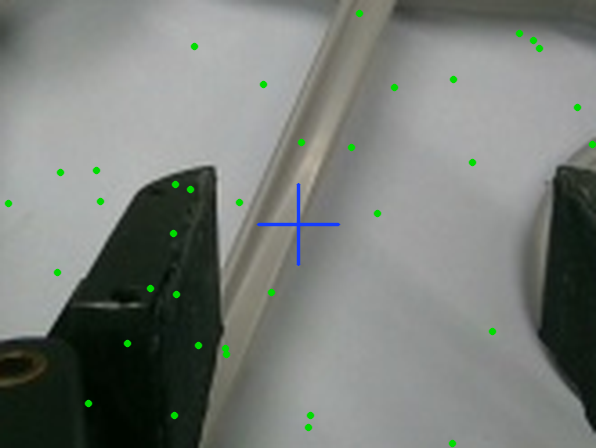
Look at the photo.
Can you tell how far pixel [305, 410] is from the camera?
6 in
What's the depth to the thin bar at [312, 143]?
7 in
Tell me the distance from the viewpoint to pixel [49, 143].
7 in
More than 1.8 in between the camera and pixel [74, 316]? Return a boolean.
True
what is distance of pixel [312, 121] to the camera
7 in
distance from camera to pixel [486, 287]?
6 in
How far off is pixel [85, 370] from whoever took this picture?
3 in
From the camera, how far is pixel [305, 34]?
7 in
